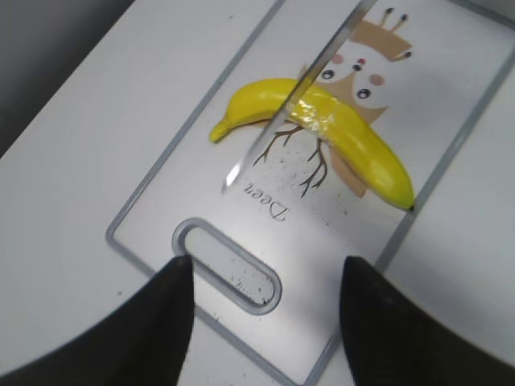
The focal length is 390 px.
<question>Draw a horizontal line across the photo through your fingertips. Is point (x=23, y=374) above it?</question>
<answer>no</answer>
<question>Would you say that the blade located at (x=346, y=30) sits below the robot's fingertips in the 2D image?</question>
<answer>no</answer>
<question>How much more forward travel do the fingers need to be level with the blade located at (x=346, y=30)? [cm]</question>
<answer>30.1</answer>
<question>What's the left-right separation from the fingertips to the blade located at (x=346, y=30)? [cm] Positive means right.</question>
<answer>7.8</answer>
